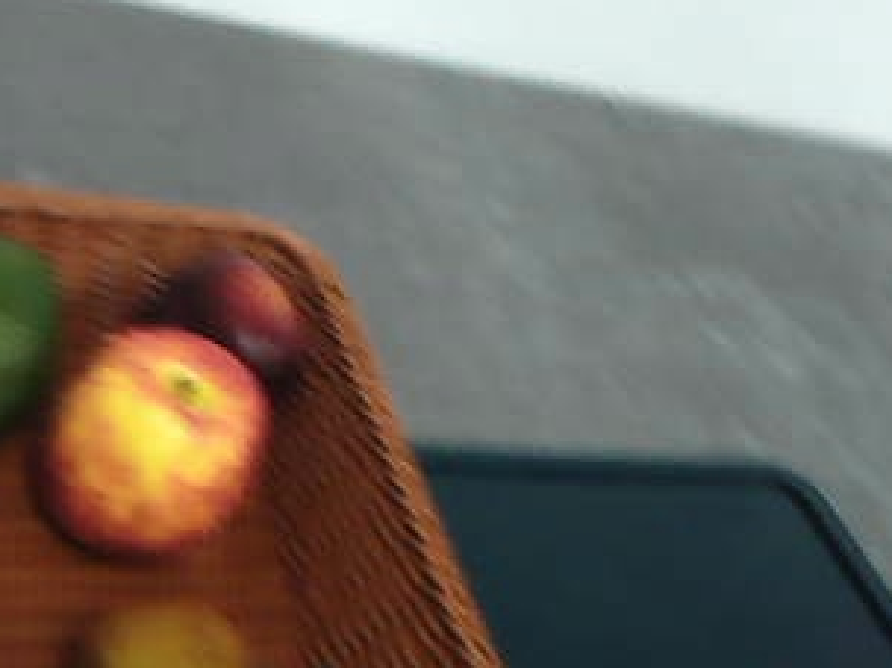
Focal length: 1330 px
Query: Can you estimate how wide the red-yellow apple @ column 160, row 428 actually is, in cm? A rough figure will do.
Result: ~7 centimeters
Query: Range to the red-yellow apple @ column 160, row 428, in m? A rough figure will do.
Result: ~0.41 meters
